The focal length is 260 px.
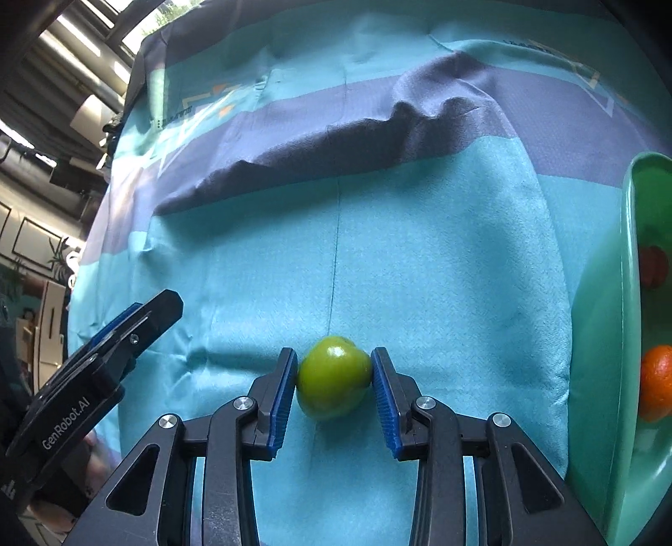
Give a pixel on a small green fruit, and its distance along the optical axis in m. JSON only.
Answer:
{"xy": [333, 384], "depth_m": 0.103}

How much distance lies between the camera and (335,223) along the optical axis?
0.163 metres

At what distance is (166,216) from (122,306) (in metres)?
0.126

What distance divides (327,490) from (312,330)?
94mm

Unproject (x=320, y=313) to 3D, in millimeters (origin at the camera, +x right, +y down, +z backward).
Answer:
(-8, 15, -147)

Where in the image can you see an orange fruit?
(657, 382)

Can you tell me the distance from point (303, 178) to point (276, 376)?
13.3 centimetres

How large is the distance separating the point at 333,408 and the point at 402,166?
142mm

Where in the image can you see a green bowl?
(630, 252)

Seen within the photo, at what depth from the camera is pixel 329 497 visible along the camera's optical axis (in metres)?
0.109

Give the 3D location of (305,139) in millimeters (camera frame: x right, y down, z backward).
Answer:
(-20, -102, -155)

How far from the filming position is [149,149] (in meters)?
0.337

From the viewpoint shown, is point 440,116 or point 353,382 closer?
point 353,382

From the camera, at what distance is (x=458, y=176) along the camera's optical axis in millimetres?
129

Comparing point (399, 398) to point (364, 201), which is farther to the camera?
point (364, 201)

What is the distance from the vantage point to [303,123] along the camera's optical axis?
0.674 feet

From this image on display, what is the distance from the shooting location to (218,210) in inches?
7.45

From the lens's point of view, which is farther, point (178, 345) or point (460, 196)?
point (178, 345)

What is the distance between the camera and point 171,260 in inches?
7.86

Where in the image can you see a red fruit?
(653, 266)

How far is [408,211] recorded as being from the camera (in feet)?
0.485
